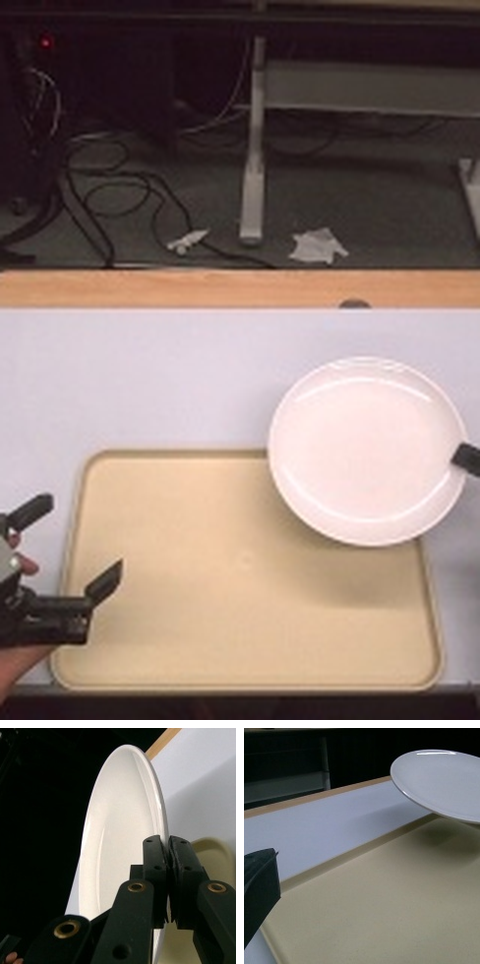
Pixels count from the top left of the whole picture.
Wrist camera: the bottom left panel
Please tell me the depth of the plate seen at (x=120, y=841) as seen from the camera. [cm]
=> 21.4 centimeters
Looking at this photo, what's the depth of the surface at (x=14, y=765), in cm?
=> 119.7 centimeters
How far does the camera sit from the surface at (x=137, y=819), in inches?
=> 7.2 inches
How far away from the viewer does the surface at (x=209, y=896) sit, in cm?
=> 6.1 centimeters
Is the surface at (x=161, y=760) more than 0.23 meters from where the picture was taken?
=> yes
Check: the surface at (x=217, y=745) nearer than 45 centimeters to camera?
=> yes
